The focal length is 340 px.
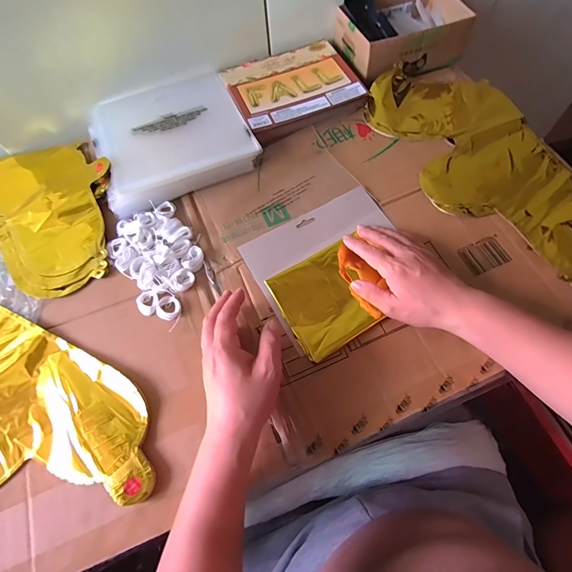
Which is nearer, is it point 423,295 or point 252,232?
point 423,295

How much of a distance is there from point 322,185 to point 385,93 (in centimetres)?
20.6

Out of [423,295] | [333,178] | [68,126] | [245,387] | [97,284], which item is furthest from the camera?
[68,126]

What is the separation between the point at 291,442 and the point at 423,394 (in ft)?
0.489

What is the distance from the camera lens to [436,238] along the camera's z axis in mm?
443

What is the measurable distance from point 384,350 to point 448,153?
31.4 centimetres

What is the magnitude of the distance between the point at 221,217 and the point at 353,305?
0.721 ft

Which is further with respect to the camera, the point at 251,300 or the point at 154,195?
the point at 154,195

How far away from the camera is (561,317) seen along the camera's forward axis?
1.289 ft

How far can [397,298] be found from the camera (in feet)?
1.200

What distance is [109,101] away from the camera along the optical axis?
1.863 feet

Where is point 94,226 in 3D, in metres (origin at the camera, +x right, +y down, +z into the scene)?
(-0.261, -0.081, 0.468)

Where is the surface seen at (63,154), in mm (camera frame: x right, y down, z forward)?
(-365, -216, 562)

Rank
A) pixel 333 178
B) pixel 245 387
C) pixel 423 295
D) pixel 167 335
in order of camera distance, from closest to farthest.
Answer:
pixel 245 387, pixel 423 295, pixel 167 335, pixel 333 178

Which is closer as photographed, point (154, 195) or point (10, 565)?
point (10, 565)

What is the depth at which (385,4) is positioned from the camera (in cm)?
59.0

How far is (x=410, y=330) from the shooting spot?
1.298 ft

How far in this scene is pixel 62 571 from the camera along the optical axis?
1.049 feet

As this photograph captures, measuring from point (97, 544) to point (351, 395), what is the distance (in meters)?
0.282

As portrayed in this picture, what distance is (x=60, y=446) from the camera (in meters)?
0.350

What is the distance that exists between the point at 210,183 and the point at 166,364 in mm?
261

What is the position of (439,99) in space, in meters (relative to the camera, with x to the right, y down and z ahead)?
(0.247, -0.300, 0.552)

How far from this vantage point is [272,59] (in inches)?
23.19
